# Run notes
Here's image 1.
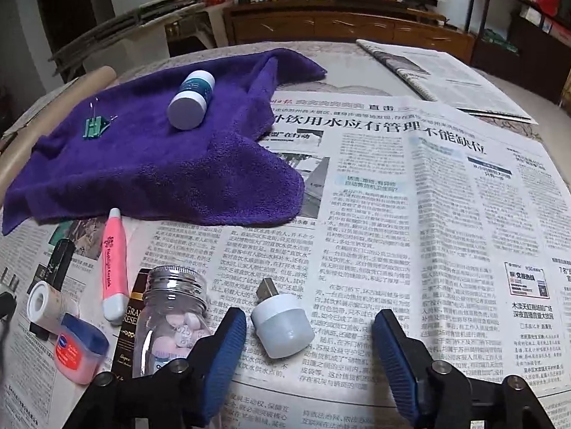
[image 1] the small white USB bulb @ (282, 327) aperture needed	22 mm
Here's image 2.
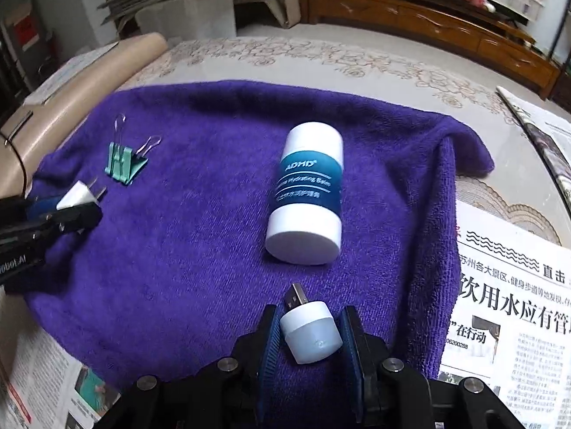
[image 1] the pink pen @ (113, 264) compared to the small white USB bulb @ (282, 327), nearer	The small white USB bulb
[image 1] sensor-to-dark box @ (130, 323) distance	113 mm
